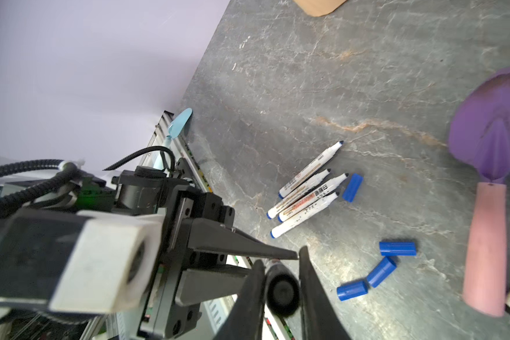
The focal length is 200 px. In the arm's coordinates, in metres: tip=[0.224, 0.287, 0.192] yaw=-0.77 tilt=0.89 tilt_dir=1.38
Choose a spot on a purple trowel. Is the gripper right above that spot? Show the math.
Purple trowel: at (504, 124)
Where the gripper would land: (364, 233)
Error right in the image ≈ 0.131 m
Error up in the image ≈ 0.092 m
Image right, in the arm's axes = (cos(yaw), sin(yaw)) = (cos(-0.77), sin(-0.77)) = (0.718, -0.696)
Image up, in the arm's axes = (-sin(yaw), cos(yaw)) = (0.696, 0.718)
Move = error right · image right + error up · image up = 0.131 · (0.718, -0.696) + 0.092 · (0.696, 0.718) = (0.158, -0.025) m
New position = tip + move = (0.224, 0.287) + (0.158, -0.025) = (0.382, 0.262) m
Length of the move = √(0.158² + (-0.025)²) = 0.160 m
Lined up (within 0.02 m)? 0.160 ≥ 0.02, so no
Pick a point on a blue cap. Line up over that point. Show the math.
Blue cap: at (386, 266)
Where the gripper would land: (364, 233)
Error right in the image ≈ 0.023 m
Error up in the image ≈ -0.029 m
Image right, in the arm's axes = (cos(yaw), sin(yaw)) = (cos(-0.77), sin(-0.77)) = (0.718, -0.696)
Image up, in the arm's axes = (-sin(yaw), cos(yaw)) = (0.696, 0.718)
Move = error right · image right + error up · image up = 0.023 · (0.718, -0.696) + (-0.029) · (0.696, 0.718) = (-0.004, -0.037) m
New position = tip + move = (0.224, 0.287) + (-0.004, -0.037) = (0.220, 0.250) m
Length of the move = √((-0.004)² + (-0.037)²) = 0.037 m
Already lined up (within 0.02 m)? 0.037 ≥ 0.02, so no
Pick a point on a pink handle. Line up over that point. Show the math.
Pink handle: at (485, 263)
Where the gripper would land: (364, 233)
Error right in the image ≈ 0.099 m
Error up in the image ≈ -0.015 m
Image right, in the arm's axes = (cos(yaw), sin(yaw)) = (cos(-0.77), sin(-0.77)) = (0.718, -0.696)
Image up, in the arm's axes = (-sin(yaw), cos(yaw)) = (0.696, 0.718)
Move = error right · image right + error up · image up = 0.099 · (0.718, -0.696) + (-0.015) · (0.696, 0.718) = (0.061, -0.080) m
New position = tip + move = (0.224, 0.287) + (0.061, -0.080) = (0.285, 0.207) m
Length of the move = √(0.061² + (-0.080)²) = 0.101 m
Already lined up (within 0.02 m)? 0.101 ≥ 0.02, so no
